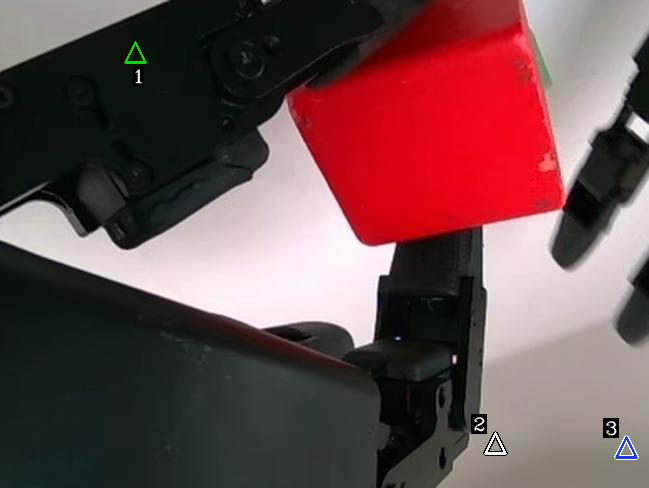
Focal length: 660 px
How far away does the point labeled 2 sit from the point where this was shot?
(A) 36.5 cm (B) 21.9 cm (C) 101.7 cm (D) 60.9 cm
C
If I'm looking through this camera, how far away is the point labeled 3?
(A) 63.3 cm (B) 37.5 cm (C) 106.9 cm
C
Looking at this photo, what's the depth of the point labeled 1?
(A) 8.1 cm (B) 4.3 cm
A
